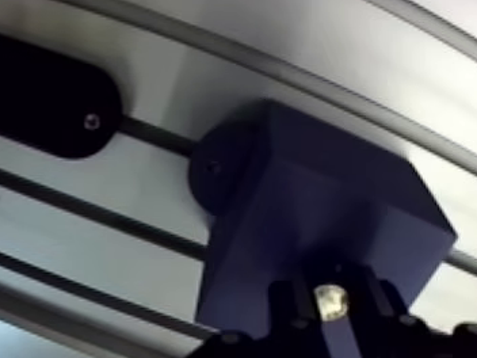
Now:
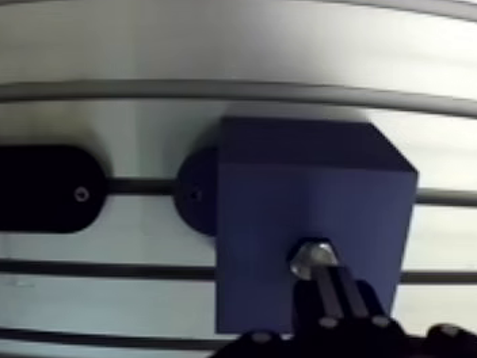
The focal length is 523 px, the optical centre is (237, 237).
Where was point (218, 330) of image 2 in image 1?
[197, 317]
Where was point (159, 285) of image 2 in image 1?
[133, 242]
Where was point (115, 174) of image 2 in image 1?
[134, 114]
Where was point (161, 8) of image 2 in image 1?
out of view
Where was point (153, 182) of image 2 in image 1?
[171, 137]
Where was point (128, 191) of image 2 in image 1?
[139, 137]
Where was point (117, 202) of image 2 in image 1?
[123, 143]
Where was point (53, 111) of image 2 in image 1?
[94, 25]
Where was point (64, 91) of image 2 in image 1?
[113, 9]
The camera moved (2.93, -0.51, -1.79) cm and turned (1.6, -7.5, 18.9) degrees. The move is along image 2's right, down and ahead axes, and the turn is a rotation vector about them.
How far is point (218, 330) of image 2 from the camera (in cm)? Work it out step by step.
Same point in image 1: (197, 317)
Lens distortion: small
With the camera's turn undone = (197, 317) rotated by (-1.6, 7.5, -18.9) degrees = (295, 329)
Disparity in x = 295 - 218 = 77 px
Pixels from centre = 295 - 237 = 58 px
Depth = (focal length × move right - pixels from centre × move ahead) / disparity = (523 × 2.93 - 58 × (-1.79)) / 77 = (1532.39 - (-103.82)) / 77 = 1636.21 / 77 = 21.2 cm
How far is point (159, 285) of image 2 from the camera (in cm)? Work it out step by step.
Same point in image 1: (133, 242)
Lens distortion: small
With the camera's turn undone = (133, 242) rotated by (-1.6, 7.5, -18.9) degrees = (211, 278)
Disparity in x = 211 - 159 = 52 px
Pixels from centre = 211 - 237 = -26 px
Depth = (focal length × move right - pixels from centre × move ahead) / disparity = (523 × 2.93 - (-26) × (-1.79)) / 52 = (1532.39 - 46.54) / 52 = 1485.85 / 52 = 28.6 cm
